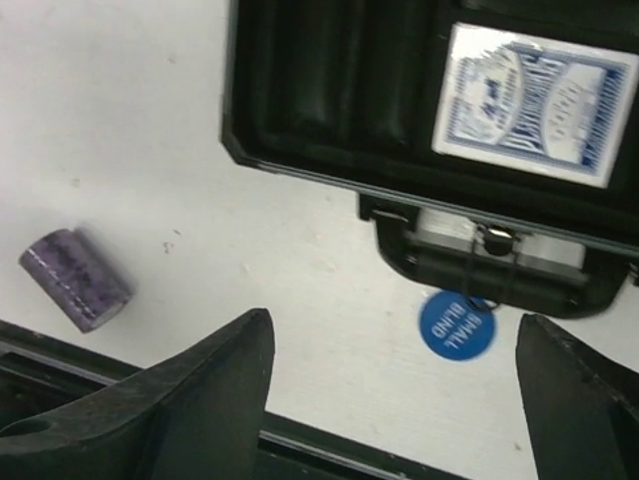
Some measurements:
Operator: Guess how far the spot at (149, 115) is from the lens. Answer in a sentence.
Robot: It's roughly 40.3 cm from the lens.
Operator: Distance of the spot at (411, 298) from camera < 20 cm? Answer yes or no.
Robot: No
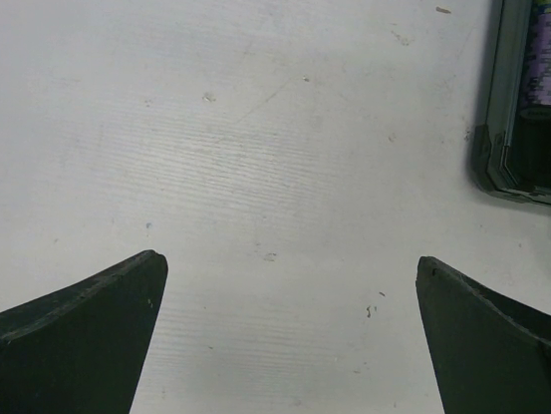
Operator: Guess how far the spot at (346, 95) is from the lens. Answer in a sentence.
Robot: It's roughly 32.0 cm from the lens.
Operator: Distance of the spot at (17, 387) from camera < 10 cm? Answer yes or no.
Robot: Yes
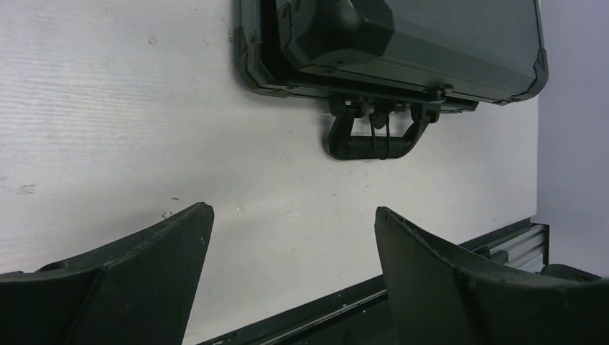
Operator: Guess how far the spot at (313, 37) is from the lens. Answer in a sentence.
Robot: It's roughly 17.7 cm from the lens.
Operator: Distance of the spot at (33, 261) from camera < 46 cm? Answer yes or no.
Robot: Yes
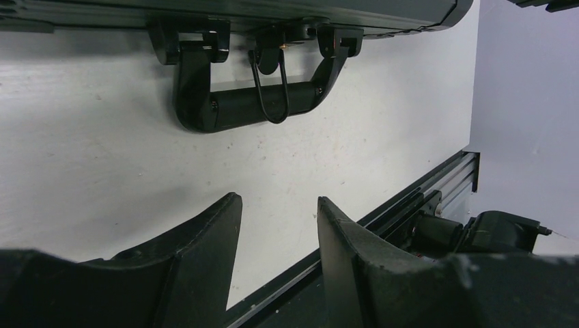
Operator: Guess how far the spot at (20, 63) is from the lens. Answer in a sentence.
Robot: It's roughly 13.2 cm from the lens.
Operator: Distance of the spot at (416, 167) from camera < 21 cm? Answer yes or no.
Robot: No
